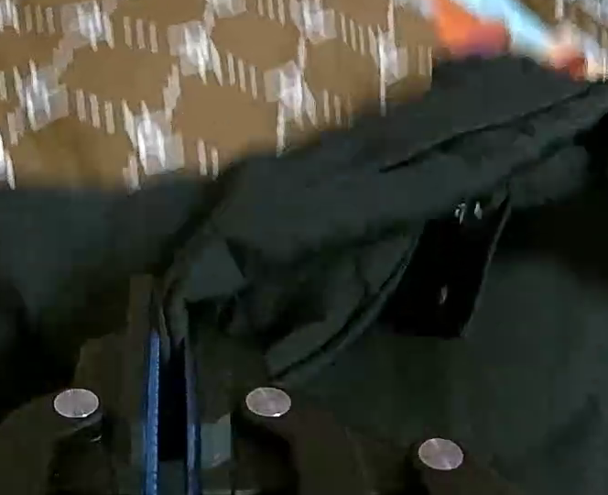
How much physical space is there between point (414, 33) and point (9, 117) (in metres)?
0.315

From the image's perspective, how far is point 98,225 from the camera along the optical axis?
192mm

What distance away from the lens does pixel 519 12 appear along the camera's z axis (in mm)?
725

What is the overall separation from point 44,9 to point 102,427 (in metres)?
0.349

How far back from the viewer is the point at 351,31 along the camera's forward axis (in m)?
0.401

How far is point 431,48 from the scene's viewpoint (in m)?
0.431

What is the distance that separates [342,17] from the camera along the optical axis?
1.322 ft

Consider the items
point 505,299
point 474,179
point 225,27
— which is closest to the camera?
point 474,179

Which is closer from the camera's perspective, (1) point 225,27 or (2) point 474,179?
(2) point 474,179

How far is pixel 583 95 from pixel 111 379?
0.253 m

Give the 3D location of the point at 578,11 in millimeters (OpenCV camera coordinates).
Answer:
(518, -383, 871)

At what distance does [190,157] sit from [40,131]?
8.5 centimetres

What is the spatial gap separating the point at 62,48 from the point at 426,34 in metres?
0.285

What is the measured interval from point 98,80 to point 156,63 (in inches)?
1.52

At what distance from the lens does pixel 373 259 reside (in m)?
0.200

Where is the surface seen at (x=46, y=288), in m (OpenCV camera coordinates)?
(-0.083, 0.015, 0.172)

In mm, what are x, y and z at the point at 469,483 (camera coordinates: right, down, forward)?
(24, 33, 71)

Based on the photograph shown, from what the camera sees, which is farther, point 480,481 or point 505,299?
point 505,299

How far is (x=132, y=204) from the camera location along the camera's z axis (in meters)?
0.199

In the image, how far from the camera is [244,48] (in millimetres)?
356

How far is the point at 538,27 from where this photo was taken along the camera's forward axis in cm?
71.3

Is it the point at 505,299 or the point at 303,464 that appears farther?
the point at 505,299

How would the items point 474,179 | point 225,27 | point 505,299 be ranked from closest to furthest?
point 474,179, point 505,299, point 225,27
